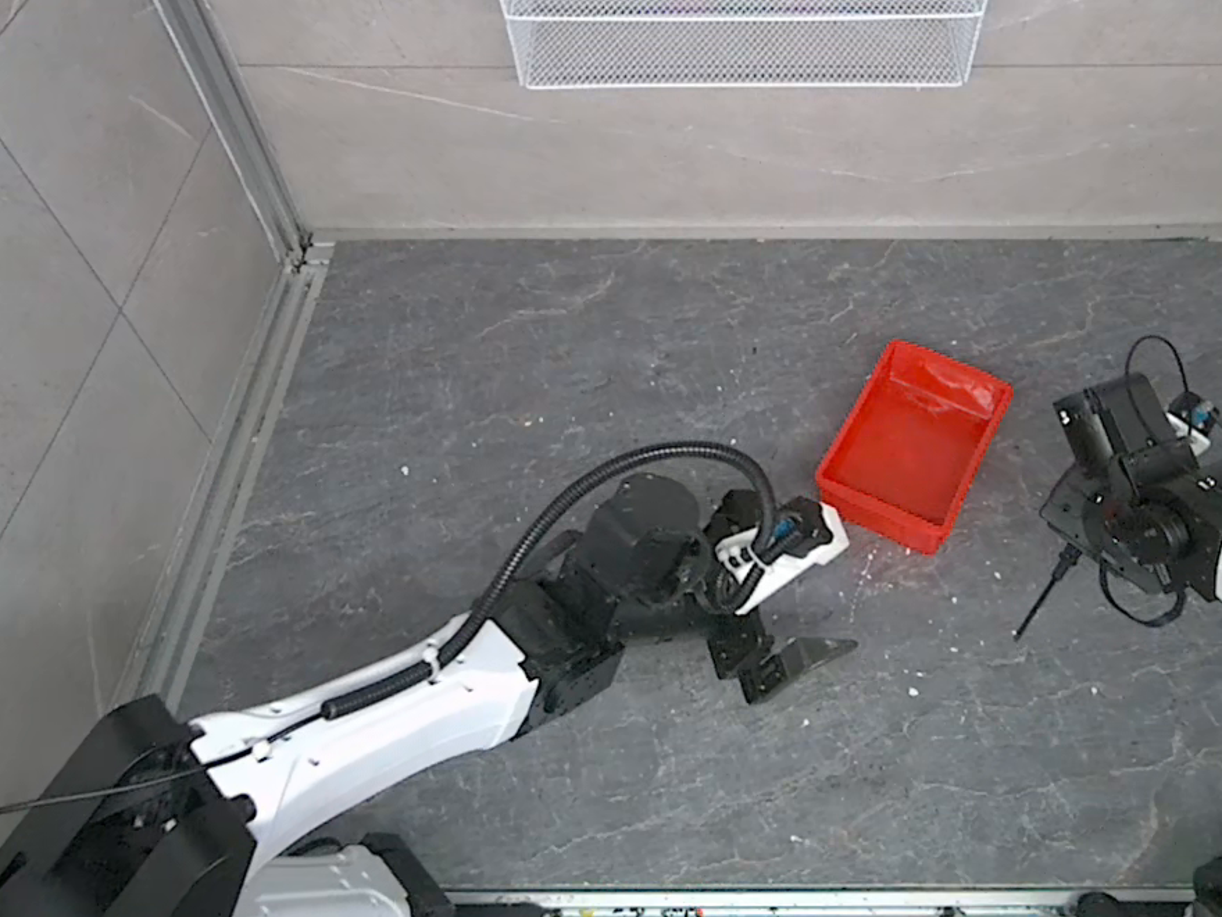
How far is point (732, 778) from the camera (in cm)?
83.6
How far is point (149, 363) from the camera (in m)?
0.991
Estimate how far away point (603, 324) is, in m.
1.151
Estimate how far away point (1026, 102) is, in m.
1.124
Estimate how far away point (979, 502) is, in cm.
100.3
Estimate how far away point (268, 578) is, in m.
0.954
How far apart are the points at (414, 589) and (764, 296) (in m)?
0.494
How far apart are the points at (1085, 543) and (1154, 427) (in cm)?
14.8
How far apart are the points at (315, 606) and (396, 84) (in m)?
0.551
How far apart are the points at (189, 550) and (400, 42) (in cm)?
56.4
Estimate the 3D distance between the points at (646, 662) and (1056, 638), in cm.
37.1
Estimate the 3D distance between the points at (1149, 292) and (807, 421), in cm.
45.0
